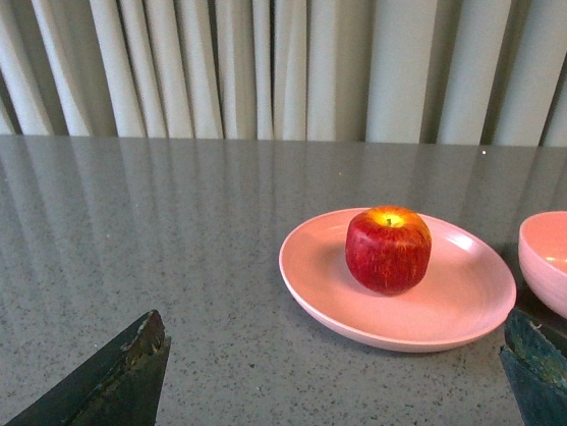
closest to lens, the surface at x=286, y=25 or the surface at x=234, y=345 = the surface at x=234, y=345
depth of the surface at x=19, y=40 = 68.1 cm
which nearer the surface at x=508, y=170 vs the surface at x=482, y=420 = the surface at x=482, y=420
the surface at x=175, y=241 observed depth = 42.2 cm
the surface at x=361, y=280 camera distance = 32.6 cm
